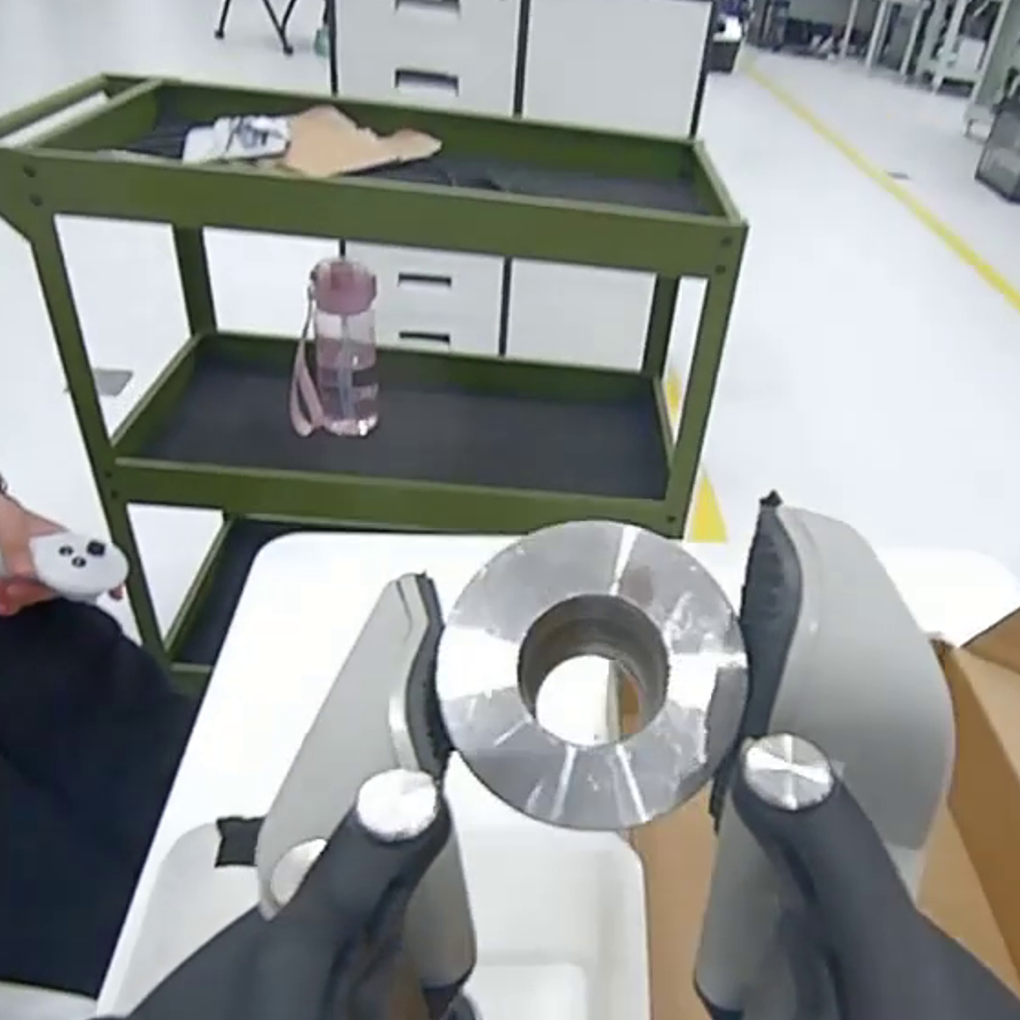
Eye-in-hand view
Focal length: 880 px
Find the distance between the green cart seen at (485,445) and the pink bottle seen at (331,392). Give it in centimetres. Number only.
=> 19.9
Check whether the metal bushing seen at (616,593) measures more than 2.6 cm from side to side.
=> yes
Determine whether the green cart or the metal bushing seen at (616,593) is closer to the camera.
=> metal bushing
